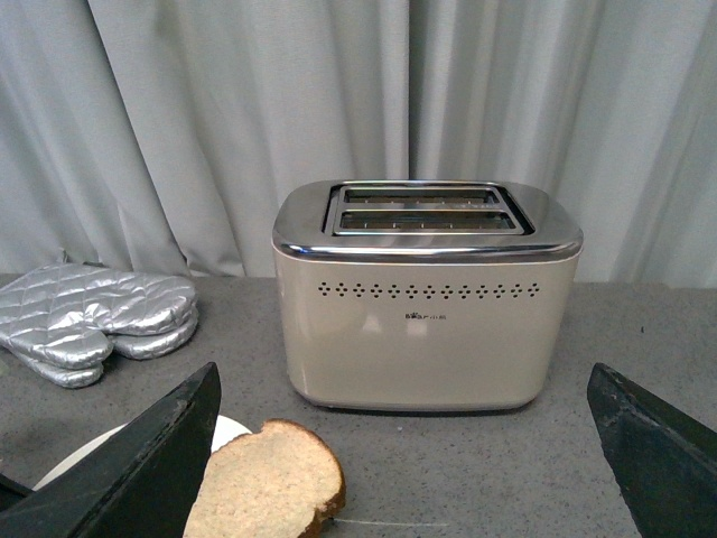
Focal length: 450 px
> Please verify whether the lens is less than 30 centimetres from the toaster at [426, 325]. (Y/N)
N
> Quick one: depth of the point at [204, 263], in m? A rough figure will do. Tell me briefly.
Seen from the camera, the point at [204, 263] lies at a depth of 0.62 metres.
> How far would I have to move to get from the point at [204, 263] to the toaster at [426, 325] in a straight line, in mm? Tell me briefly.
From the point at [204, 263] to the toaster at [426, 325] it is 383 millimetres.
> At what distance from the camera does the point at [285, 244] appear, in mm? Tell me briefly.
Seen from the camera, the point at [285, 244] lies at a depth of 343 millimetres.
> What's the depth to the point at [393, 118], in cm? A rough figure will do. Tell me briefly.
The point at [393, 118] is at a depth of 54 centimetres.
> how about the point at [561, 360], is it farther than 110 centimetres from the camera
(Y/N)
N
